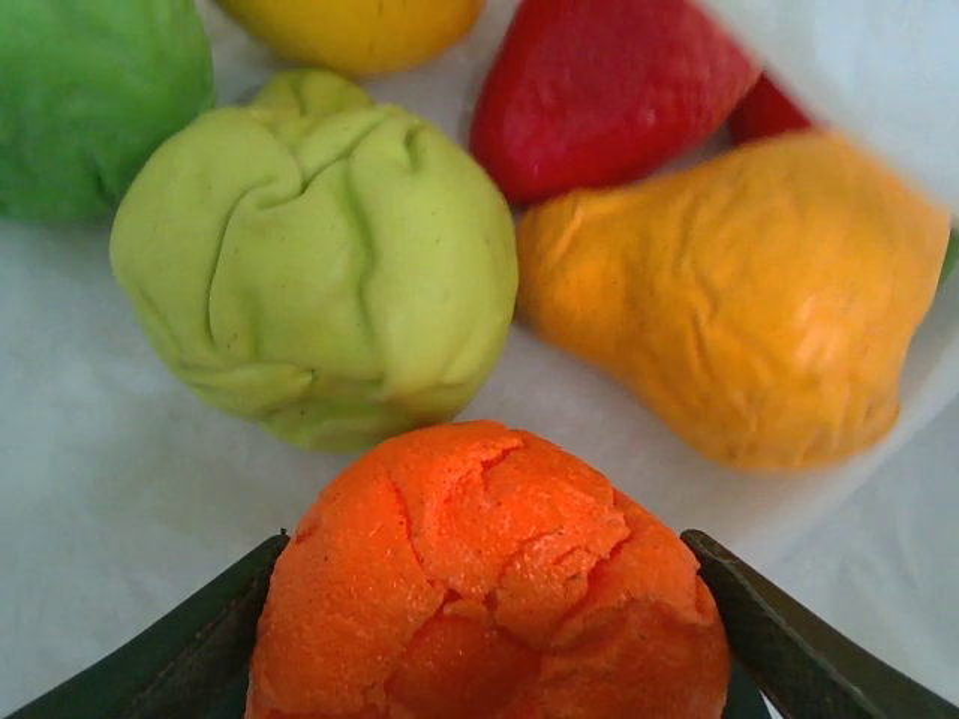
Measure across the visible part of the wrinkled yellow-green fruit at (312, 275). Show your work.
Actual span ≈ 6.3 cm
Edge pixels: (239, 416), (399, 109)
Span in the image = sqrt((399 - 239)^2 + (416 - 109)^2) = 346 px
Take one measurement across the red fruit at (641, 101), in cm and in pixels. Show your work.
Actual span ≈ 6.1 cm
Edge pixels: (478, 101), (737, 101)
Span in the image = 737 - 478 = 259 px
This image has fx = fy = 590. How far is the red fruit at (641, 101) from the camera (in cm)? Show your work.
Depth = focal length * actual span / span in the image = 590 * 6.1 / 259 = 13.9 cm
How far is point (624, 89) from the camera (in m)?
0.129
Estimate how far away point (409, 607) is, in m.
0.069
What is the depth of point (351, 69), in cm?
13.8
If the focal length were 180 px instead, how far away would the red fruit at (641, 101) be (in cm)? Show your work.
Depth = focal length * actual span / span in the image = 180 * 6.1 / 259 = 4.2 cm
